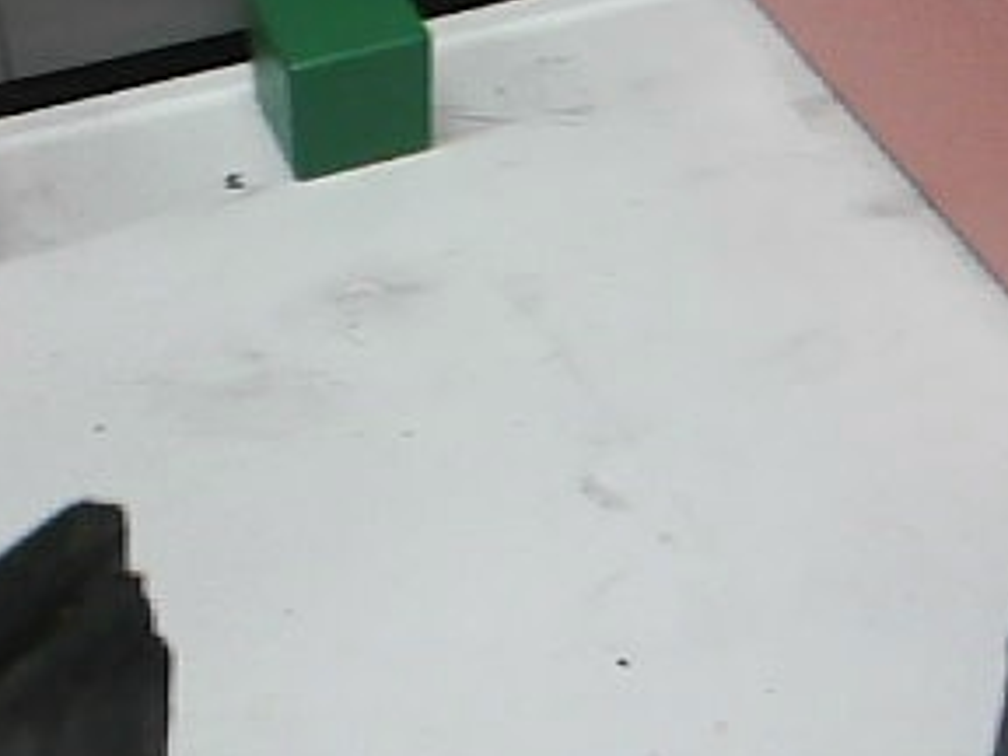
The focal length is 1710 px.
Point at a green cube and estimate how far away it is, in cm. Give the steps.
Pixel: (341, 50)
Opposite edges: (256, 85), (427, 49)
Size in the image = √((427 − 256)² + (85 − 49)²) = 175 px
Actual size ≈ 6.0 cm
Distance = focal length × actual size / size in the image = 1710 × 6.0 / 175 = 58.6 cm
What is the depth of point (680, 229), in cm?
56.5
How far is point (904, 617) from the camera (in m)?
0.461
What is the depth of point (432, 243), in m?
0.553
